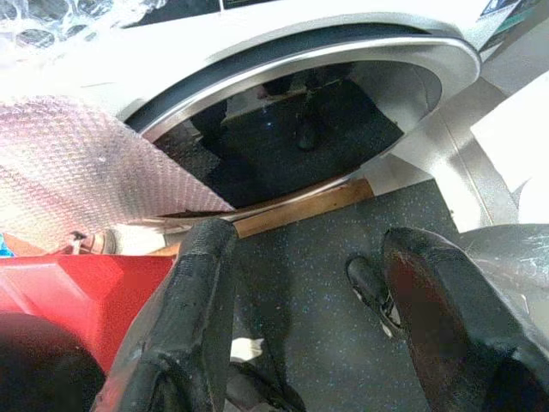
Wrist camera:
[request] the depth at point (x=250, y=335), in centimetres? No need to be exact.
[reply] 70
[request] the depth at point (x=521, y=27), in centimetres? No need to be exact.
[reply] 38
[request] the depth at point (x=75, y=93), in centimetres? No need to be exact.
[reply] 23
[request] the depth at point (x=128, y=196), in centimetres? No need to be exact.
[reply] 36
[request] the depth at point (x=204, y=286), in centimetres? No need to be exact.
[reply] 7
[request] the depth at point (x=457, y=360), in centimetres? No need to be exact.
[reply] 6
